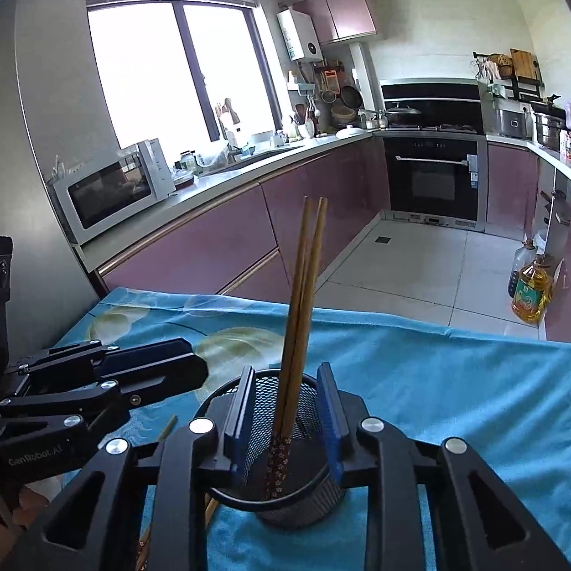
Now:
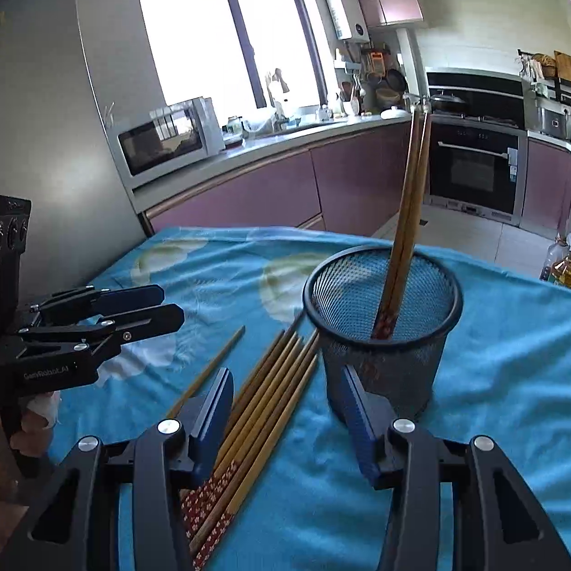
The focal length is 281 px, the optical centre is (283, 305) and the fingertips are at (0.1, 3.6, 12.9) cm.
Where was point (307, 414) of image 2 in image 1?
[228, 509]
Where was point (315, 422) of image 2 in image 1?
[234, 517]
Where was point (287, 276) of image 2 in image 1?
[217, 357]
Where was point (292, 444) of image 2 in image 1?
[217, 534]
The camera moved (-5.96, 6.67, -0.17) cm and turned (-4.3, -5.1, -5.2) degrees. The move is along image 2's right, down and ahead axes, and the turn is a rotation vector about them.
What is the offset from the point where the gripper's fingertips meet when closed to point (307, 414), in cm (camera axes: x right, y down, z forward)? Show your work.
Same point in image 1: (228, 509)
Lens distortion: too large to triangulate
Depth: about 20.1 cm
Right of the camera: about 1.8 cm
Down from the camera: about 8.3 cm
From the fingertips = (right, down, depth) - fingertips = (1.8, 8.3, 20.1) - (0.1, 3.6, 12.9) = (1.7, 4.7, 7.2) cm
Between the fingers? no
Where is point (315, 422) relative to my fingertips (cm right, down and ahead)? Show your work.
Same point in image 1: (234, 517)
Lens distortion: too large to triangulate
Depth: about 19.4 cm
Right of the camera: about 2.3 cm
Down from the camera: about 8.7 cm
From the fingertips = (right, down, depth) - fingertips = (2.3, 8.7, 19.4) - (0.1, 3.6, 12.9) = (2.2, 5.1, 6.5) cm
Between the fingers? no
